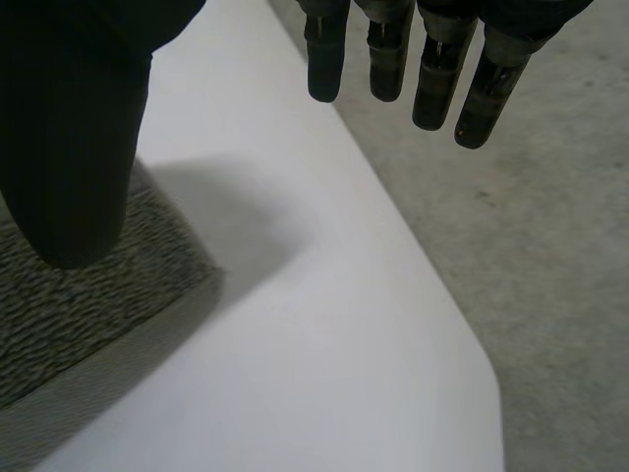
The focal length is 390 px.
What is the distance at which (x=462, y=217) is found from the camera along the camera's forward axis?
20.54 inches

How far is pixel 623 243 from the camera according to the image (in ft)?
1.497

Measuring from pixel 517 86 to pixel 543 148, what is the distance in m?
0.082

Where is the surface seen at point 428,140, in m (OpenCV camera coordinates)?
(0.155, -0.123, 0.513)

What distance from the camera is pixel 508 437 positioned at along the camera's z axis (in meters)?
0.577

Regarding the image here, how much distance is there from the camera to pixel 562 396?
0.531m

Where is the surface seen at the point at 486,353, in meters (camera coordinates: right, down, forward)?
(0.253, 0.175, 0.558)

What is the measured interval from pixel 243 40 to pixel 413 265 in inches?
13.59

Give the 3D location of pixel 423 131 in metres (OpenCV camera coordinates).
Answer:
(0.149, -0.135, 0.514)

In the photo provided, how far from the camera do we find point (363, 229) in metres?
0.458

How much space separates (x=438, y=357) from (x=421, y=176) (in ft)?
0.774

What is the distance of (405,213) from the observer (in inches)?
21.63

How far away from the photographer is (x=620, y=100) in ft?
1.389

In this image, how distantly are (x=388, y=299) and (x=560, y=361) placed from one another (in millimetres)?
286

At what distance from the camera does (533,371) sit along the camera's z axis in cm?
53.7

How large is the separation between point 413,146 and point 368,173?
0.070 meters

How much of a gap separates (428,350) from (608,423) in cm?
29.8

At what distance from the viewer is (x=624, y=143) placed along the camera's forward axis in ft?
1.415
